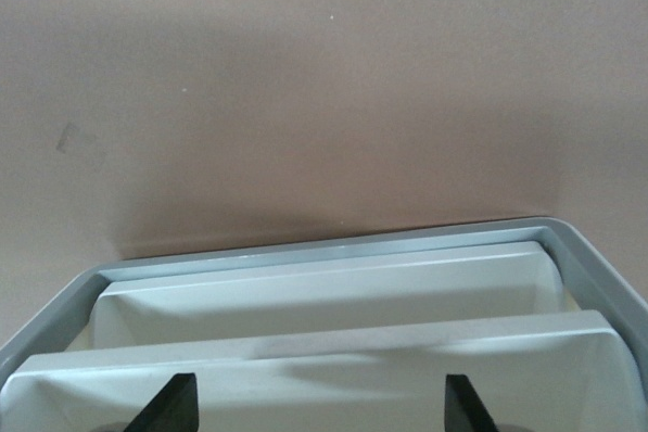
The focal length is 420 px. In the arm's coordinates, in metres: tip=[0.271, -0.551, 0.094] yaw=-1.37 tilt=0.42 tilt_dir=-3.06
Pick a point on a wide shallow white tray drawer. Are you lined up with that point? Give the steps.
Wide shallow white tray drawer: at (325, 343)
Going straight down, the gripper lands at: (324, 378)
Error right in the picture ≈ 0.001 m
Error up in the picture ≈ 0.014 m
Picture right, in the arm's axes = (cos(yaw), sin(yaw)) = (cos(-1.37), sin(-1.37)) = (0.199, -0.980)
Picture up, in the arm's axes = (-sin(yaw), cos(yaw)) = (0.980, 0.199)
Move = error right × picture right + error up × picture up = 0.001 × (0.199, -0.980) + 0.014 × (0.980, 0.199) = (0.014, 0.002) m
Target = tip + move = (0.271, -0.551) + (0.014, 0.002) = (0.285, -0.549) m
Distance to move = √(0.014² + 0.002²) = 0.014 m
Lined up (within 0.02 m)? 0.014 < 0.02, so yes
